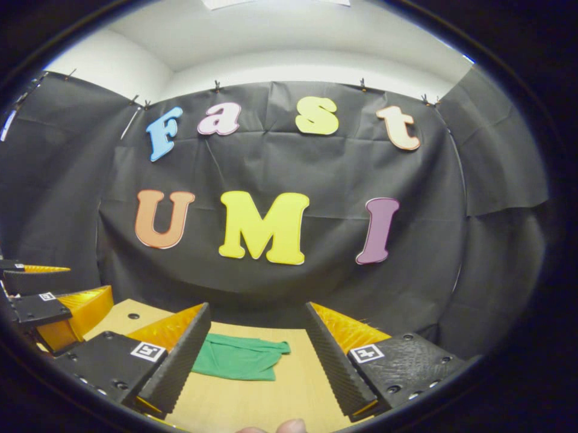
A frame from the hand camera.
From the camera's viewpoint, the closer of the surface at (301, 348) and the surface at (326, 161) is the surface at (301, 348).
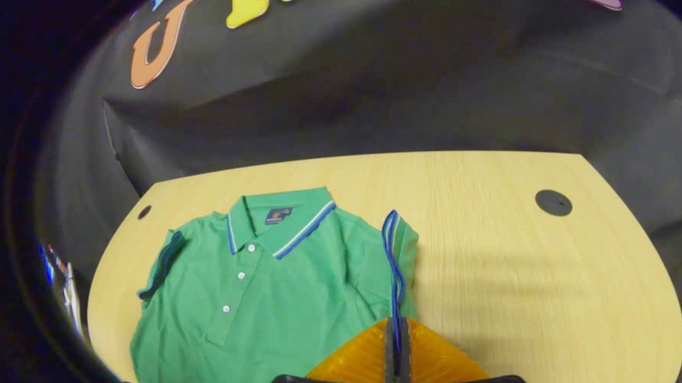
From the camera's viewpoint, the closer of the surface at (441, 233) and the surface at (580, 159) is the surface at (441, 233).
